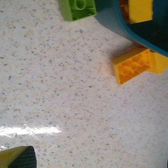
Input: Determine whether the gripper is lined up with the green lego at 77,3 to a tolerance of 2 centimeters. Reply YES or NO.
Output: NO
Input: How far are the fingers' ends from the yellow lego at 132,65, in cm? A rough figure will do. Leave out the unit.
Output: 20
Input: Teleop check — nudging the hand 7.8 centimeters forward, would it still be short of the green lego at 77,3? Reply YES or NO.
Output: YES
